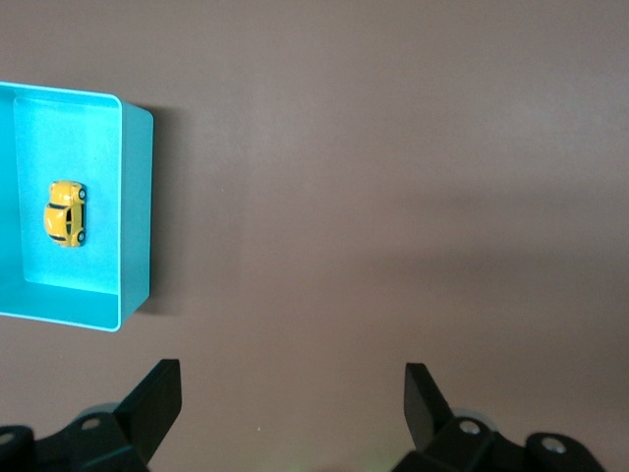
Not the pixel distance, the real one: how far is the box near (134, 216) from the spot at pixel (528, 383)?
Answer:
667 millimeters
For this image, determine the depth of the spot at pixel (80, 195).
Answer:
588 millimeters
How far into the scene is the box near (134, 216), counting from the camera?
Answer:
544 millimeters
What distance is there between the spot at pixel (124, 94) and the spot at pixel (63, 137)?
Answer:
121 millimeters
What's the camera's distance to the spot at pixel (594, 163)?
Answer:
538 millimeters
